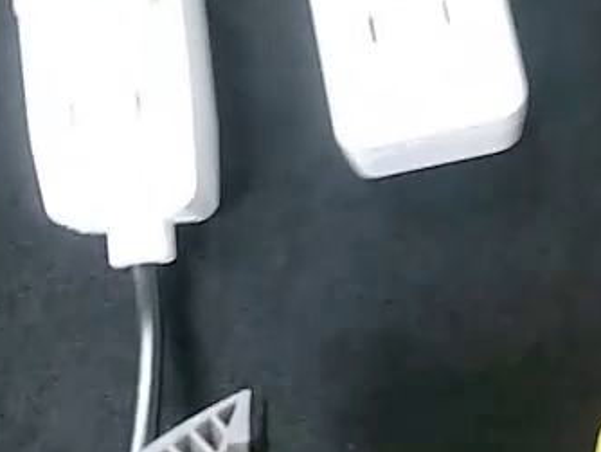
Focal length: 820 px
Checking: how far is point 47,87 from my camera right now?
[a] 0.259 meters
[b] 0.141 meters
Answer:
[b] 0.141 meters
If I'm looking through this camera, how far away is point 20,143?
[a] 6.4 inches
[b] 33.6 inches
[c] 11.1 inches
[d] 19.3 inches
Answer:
[a] 6.4 inches
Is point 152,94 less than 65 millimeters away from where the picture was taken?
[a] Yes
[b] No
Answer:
[b] No
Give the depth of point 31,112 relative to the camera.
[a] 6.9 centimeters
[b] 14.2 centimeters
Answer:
[b] 14.2 centimeters
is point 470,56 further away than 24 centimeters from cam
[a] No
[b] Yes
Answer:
[a] No
